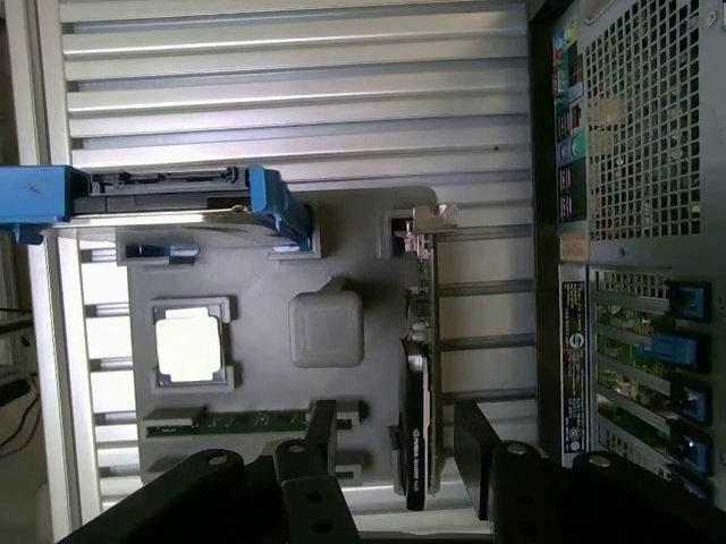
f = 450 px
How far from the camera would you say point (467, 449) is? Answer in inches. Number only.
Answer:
5.0
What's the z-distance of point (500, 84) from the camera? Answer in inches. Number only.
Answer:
12.3
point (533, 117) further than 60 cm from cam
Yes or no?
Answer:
No.
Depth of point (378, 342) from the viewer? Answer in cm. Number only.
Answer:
31.4
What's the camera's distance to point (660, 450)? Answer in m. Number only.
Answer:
0.223
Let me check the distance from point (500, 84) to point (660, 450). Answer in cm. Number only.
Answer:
24.7
